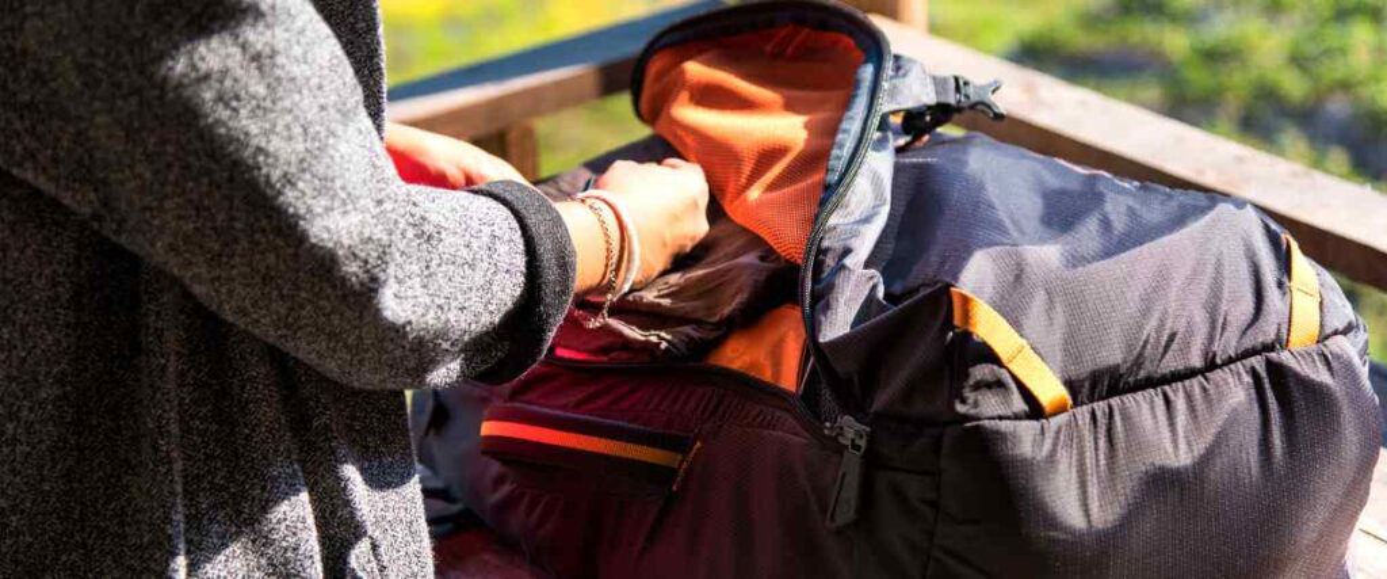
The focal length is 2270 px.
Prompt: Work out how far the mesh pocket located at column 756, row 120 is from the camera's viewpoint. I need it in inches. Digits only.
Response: 59.4

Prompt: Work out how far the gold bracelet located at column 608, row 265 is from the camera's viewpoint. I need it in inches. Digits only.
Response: 52.7

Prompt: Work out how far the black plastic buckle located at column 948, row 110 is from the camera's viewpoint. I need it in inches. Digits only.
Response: 59.6

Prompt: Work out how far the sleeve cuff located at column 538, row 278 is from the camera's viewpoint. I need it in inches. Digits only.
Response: 47.9

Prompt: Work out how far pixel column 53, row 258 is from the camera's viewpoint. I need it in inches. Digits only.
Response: 44.8

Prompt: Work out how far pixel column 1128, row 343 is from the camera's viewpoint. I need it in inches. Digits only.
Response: 49.0

